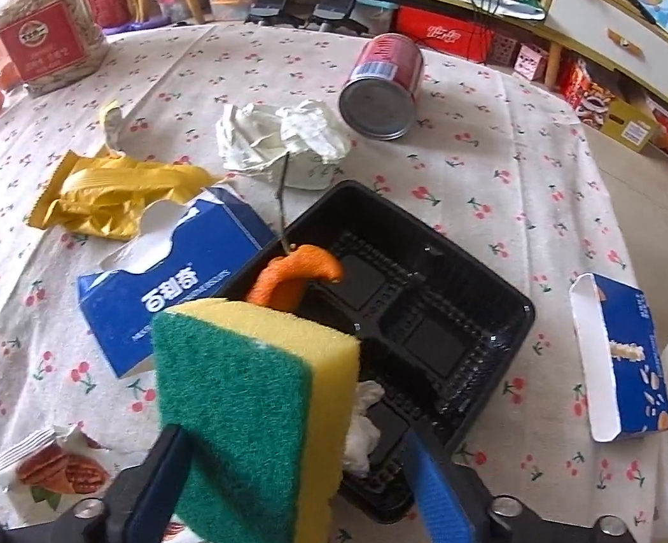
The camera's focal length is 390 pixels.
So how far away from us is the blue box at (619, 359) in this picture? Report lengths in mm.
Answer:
about 162 millimeters
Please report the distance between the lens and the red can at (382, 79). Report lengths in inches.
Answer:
about 8.8 inches
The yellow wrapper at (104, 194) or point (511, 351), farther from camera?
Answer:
the yellow wrapper at (104, 194)
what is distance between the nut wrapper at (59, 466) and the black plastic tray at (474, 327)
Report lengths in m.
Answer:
about 0.209 meters
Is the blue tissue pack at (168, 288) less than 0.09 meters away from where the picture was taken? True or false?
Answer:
false
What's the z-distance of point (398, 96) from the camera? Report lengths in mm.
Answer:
about 231 millimeters
